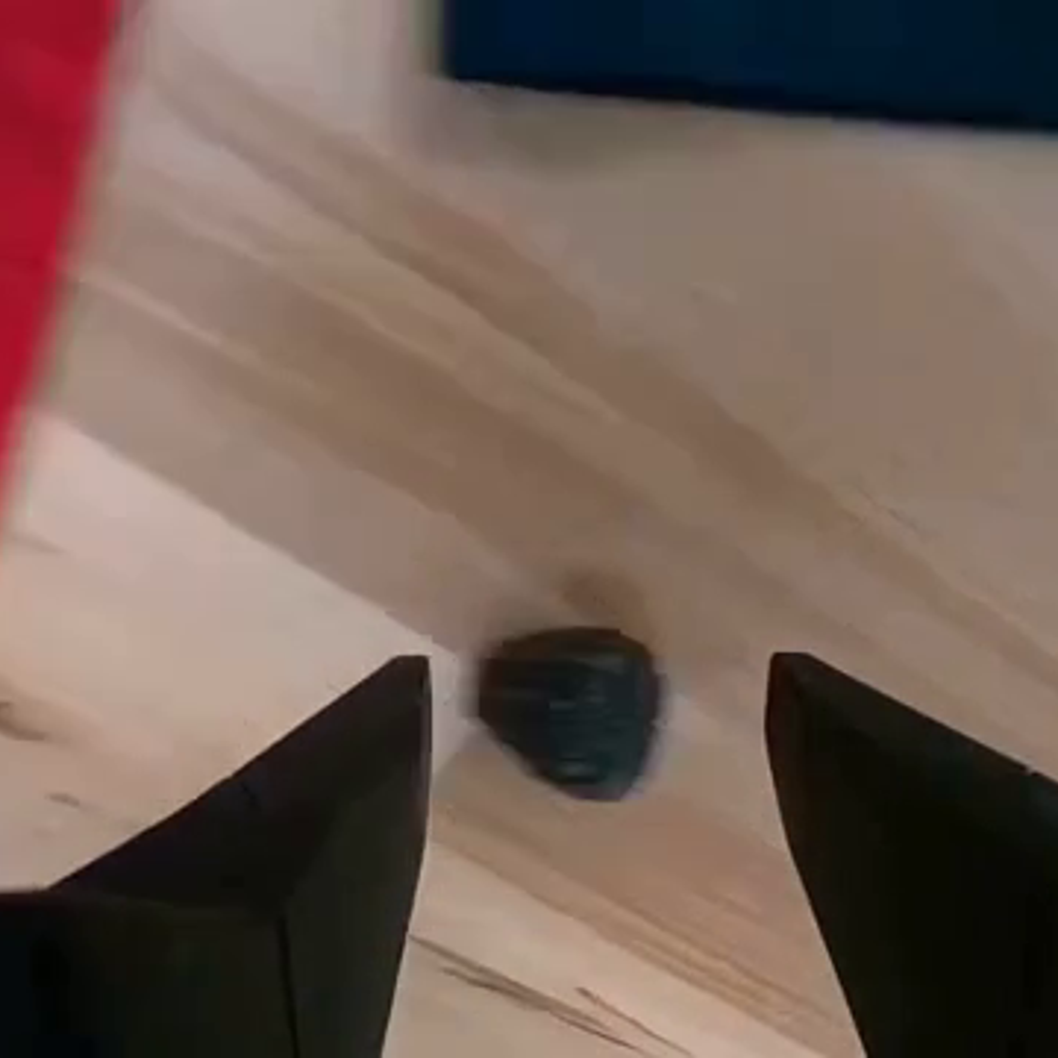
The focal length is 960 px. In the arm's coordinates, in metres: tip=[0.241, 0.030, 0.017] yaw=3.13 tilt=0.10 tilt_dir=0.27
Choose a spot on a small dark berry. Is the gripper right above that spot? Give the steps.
Small dark berry: at (571, 706)
Spot straight below the gripper: (616, 588)
Gap right in the picture ≈ -0.006 m
Gap up in the picture ≈ -0.013 m
Picture right, in the arm's axes = (cos(yaw), sin(yaw)) = (cos(3.13), sin(3.13)) = (-1.000, 0.012)
Picture up, in the arm's axes = (-sin(yaw), cos(yaw)) = (-0.012, -1.000)
Move = gap right · picture right + gap up · picture up = -0.006 · (-1.000, 0.012) + (-0.013) · (-0.012, -1.000) = (0.006, 0.013) m
New position = tip + move = (0.241, 0.030) + (0.006, 0.013) = (0.247, 0.043) m
Length of the move = √(0.006² + 0.013²) = 0.014 m
Lined up (within 0.02 m)? 0.014 < 0.02, so yes
